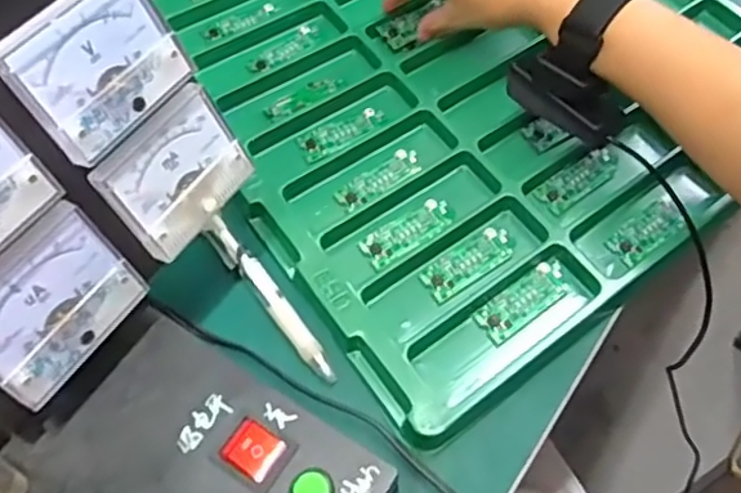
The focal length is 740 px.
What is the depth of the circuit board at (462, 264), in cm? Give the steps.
Endpoints: (425, 290), (510, 232)
Physical span ~ 5.9 cm
Span in the image = sqrt((510 - 425)**2 + (290 - 232)**2) = 103 px
Depth = focal length * physical span / span in the image = 740 * 5.9 / 103 = 42.4 cm
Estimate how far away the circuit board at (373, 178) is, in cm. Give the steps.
Endpoints: (340, 206), (418, 153)
Physical span ~ 5.8 cm
Span in the image = sqrt((418 - 340)**2 + (206 - 153)**2) = 94 px
Depth = focal length * physical span / span in the image = 740 * 5.8 / 94 = 45.7 cm
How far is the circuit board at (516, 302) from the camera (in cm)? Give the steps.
Endpoints: (483, 330), (563, 270)
Physical span ~ 5.6 cm
Span in the image = sqrt((563 - 483)**2 + (330 - 270)**2) = 100 px
Depth = focal length * physical span / span in the image = 740 * 5.6 / 100 = 41.4 cm
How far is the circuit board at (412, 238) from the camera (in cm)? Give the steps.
Endpoints: (365, 257), (449, 206)
Physical span ~ 5.8 cm
Span in the image = sqrt((449 - 365)**2 + (257 - 206)**2) = 98 px
Depth = focal length * physical span / span in the image = 740 * 5.8 / 98 = 43.8 cm
